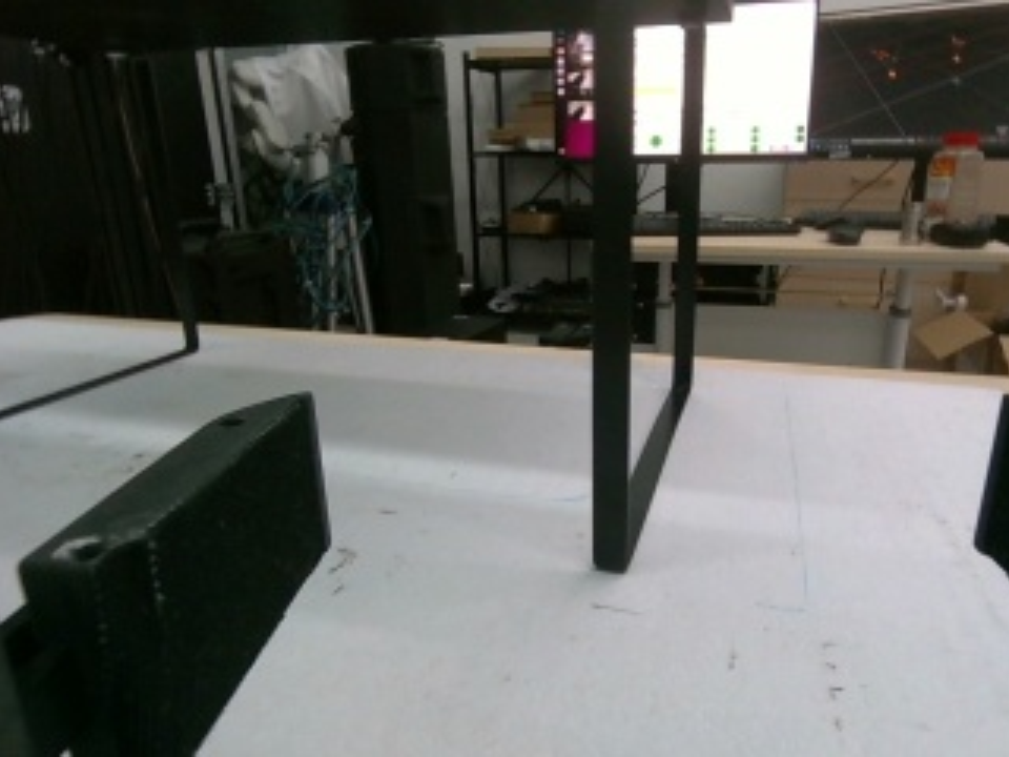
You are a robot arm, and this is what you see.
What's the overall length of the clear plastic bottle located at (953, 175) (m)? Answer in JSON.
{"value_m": 0.173}
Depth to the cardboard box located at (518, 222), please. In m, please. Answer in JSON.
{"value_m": 3.134}
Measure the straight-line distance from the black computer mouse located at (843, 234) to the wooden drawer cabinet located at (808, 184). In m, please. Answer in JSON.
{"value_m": 1.133}
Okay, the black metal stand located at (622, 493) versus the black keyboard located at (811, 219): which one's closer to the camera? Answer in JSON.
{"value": "black metal stand"}
